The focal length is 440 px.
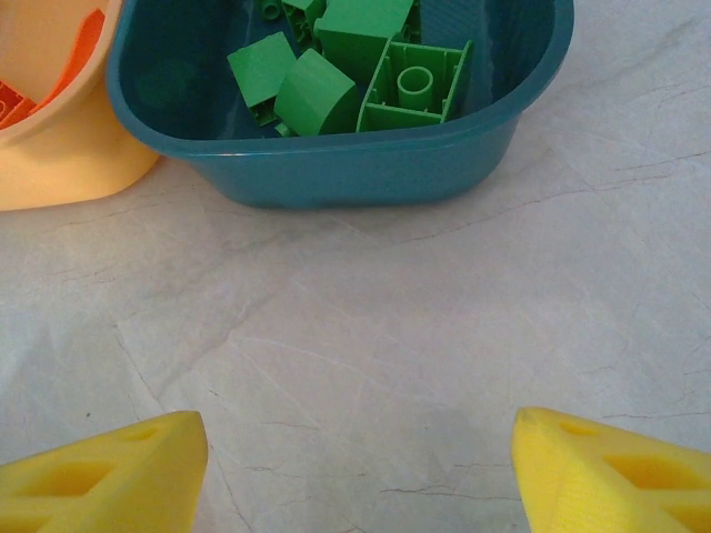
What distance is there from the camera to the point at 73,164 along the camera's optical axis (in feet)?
0.62

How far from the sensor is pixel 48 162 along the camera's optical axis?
0.18 meters

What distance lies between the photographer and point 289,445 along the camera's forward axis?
0.549 ft

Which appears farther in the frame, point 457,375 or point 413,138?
point 457,375

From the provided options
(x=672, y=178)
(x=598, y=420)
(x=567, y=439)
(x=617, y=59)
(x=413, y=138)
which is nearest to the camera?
(x=567, y=439)

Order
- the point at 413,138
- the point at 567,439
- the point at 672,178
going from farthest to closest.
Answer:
the point at 672,178
the point at 413,138
the point at 567,439

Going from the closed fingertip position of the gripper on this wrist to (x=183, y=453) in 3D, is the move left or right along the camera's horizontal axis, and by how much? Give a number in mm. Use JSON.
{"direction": "left", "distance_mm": 33}

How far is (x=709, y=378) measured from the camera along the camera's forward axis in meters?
0.15

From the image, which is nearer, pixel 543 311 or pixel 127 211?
pixel 543 311

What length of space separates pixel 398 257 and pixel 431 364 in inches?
1.85

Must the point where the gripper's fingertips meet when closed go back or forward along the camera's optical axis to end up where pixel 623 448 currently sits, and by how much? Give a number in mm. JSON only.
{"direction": "back", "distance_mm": 22}

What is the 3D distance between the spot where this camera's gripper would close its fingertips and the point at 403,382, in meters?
0.08

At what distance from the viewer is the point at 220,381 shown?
0.594 ft

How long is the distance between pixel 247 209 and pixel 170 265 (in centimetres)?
4.5

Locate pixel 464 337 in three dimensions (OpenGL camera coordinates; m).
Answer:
(0.045, -0.027, -0.170)

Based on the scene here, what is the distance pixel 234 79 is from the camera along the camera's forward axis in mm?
228

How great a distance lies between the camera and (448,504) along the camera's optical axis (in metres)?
0.15

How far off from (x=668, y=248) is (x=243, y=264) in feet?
0.57

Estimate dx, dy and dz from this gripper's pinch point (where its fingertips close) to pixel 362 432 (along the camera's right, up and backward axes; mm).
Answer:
(3, -27, -72)

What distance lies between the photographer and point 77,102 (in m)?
0.16

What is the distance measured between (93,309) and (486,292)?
0.18 m

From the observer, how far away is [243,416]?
0.17 m

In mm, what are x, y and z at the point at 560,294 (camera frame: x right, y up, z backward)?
(82, -10, -169)

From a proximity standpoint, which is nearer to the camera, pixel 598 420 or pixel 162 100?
pixel 598 420

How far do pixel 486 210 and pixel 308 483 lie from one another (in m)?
0.13

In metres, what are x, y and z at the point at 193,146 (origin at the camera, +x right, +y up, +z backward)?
(-0.051, 0.040, -0.142)

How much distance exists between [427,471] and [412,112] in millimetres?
129
